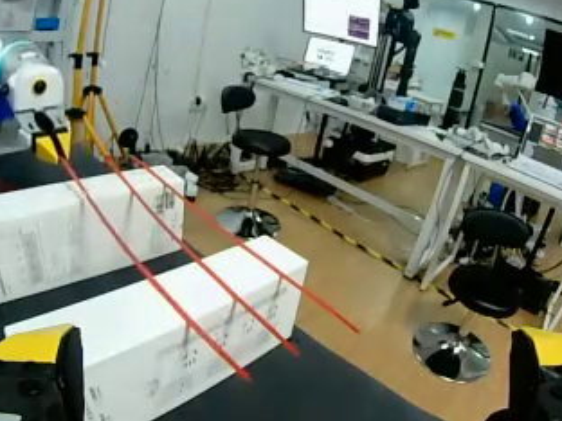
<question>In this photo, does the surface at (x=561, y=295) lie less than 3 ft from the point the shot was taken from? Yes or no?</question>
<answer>no</answer>
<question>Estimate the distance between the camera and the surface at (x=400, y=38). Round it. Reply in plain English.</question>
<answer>10 ft from the camera.</answer>
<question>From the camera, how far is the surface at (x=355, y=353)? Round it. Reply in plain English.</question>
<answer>The depth is 5 ft.</answer>
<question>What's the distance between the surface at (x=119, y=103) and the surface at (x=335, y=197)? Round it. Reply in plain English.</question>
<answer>They're about 6 ft apart.</answer>
